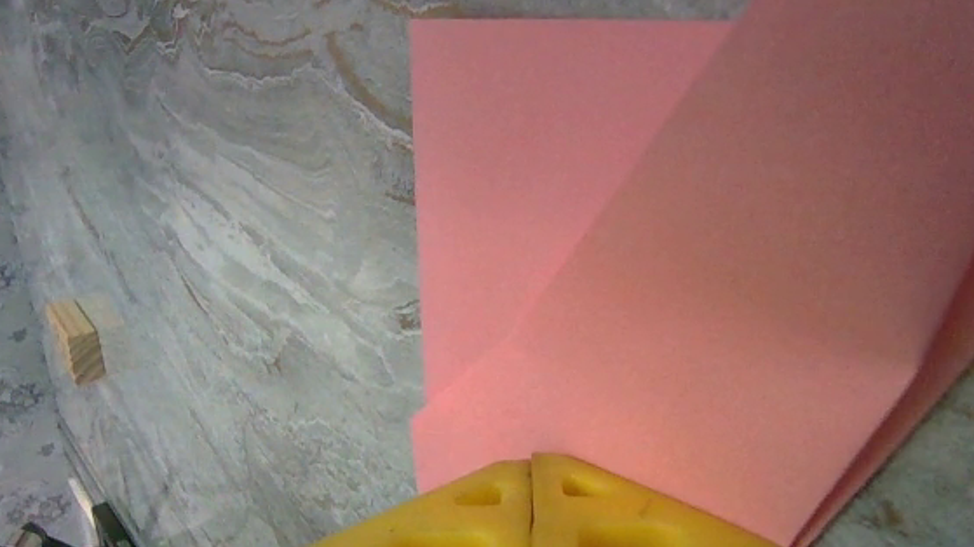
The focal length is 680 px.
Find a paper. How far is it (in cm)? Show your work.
Position in the image: (739, 319)
Edges: (632, 138), (922, 410)
Size in the image = sqrt((922 - 632)**2 + (410 - 138)**2) = 398 px
True size ~ 3.7 cm
Distance from the camera = focal length * true size / size in the image = 680 * 3.7 / 398 = 6.3 cm
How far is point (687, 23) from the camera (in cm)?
6.5
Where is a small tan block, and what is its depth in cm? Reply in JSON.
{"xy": [77, 337], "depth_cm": 36.0}
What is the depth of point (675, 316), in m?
0.073
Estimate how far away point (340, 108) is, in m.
0.118
